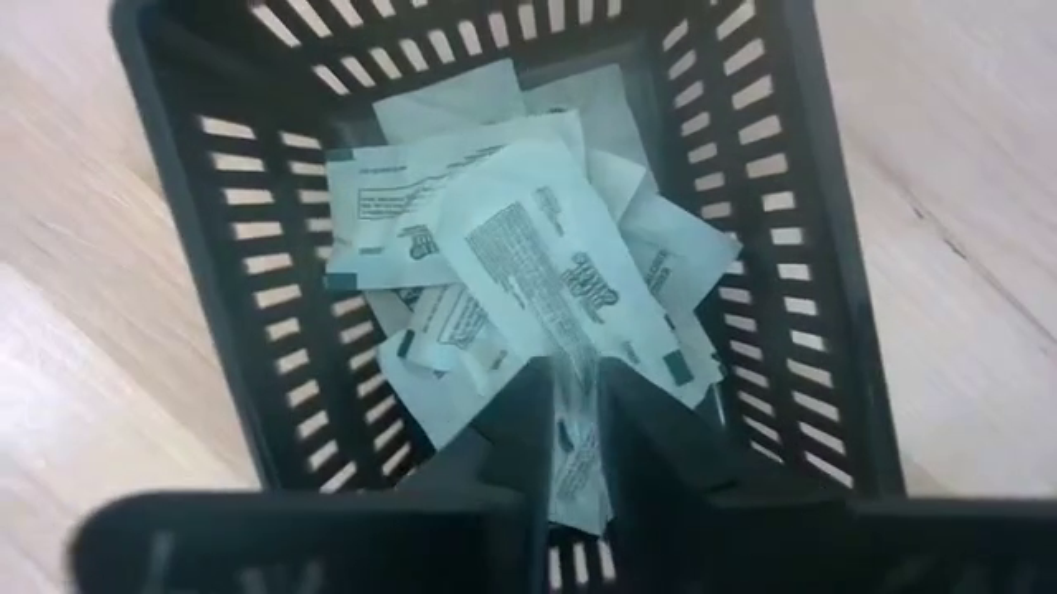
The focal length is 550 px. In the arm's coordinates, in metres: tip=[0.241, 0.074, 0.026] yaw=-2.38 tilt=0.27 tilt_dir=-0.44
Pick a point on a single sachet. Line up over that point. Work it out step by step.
Single sachet: at (573, 388)
Where the gripper would land: (578, 381)
Offset right in the image: about -0.001 m
Offset up in the image: about -0.002 m
Image right, in the arm's axes = (cos(yaw), sin(yaw)) = (cos(-2.38), sin(-2.38)) = (-0.724, -0.690)
Image up, in the arm's axes = (-sin(yaw), cos(yaw)) = (0.690, -0.724)
Move = offset right * image right + offset up * image up = -0.001 * (-0.724, -0.690) + (-0.002) * (0.690, -0.724) = (-0.001, 0.002) m
Target = tip + move = (0.241, 0.074) + (-0.001, 0.002) = (0.240, 0.076) m
Distance to move = sqrt((-0.001)^2 + 0.002^2) = 0.002 m
Already lined up (within 0.02 m)? 0.002 < 0.02, so yes
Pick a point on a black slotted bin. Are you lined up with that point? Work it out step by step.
Black slotted bin: at (200, 266)
Where the gripper would land: (578, 381)
Offset right in the image: about -0.068 m
Offset up in the image: about 0.025 m
Image right, in the arm's axes = (cos(yaw), sin(yaw)) = (cos(-2.38), sin(-2.38)) = (-0.724, -0.690)
Image up, in the arm's axes = (-sin(yaw), cos(yaw)) = (0.690, -0.724)
Move = offset right * image right + offset up * image up = -0.068 * (-0.724, -0.690) + 0.025 * (0.690, -0.724) = (0.066, 0.029) m
Target = tip + move = (0.241, 0.074) + (0.066, 0.029) = (0.307, 0.103) m
Distance to move = sqrt(0.066^2 + 0.029^2) = 0.072 m
Lined up (within 0.02 m)? 0.072 >= 0.02, so no
